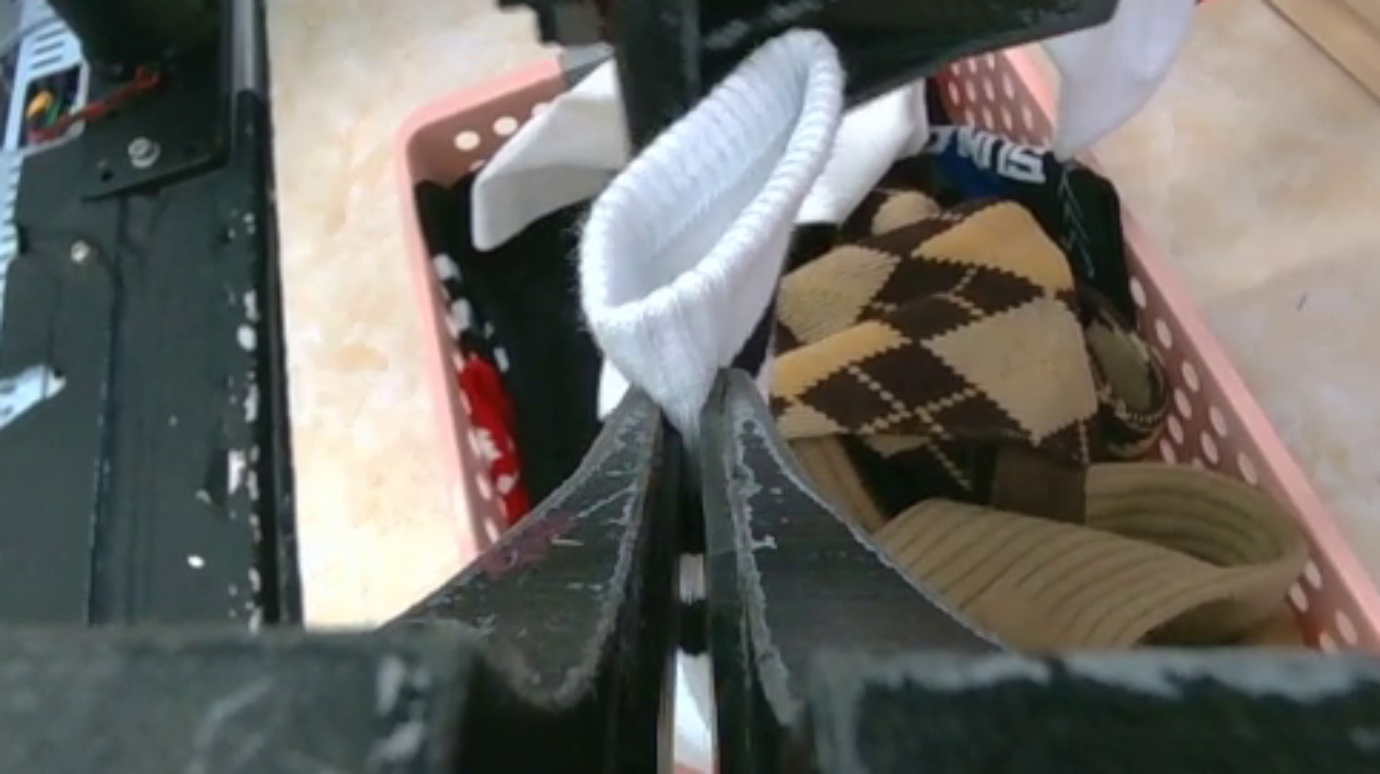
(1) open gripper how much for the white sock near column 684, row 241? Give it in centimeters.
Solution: 2.1 centimeters.
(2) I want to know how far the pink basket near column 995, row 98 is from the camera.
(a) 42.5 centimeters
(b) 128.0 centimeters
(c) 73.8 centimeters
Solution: (a)
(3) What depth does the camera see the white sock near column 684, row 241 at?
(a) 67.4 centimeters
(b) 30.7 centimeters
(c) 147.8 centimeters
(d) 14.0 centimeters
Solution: (d)
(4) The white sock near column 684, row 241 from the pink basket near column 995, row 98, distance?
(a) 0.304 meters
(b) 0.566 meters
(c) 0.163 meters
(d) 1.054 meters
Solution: (a)
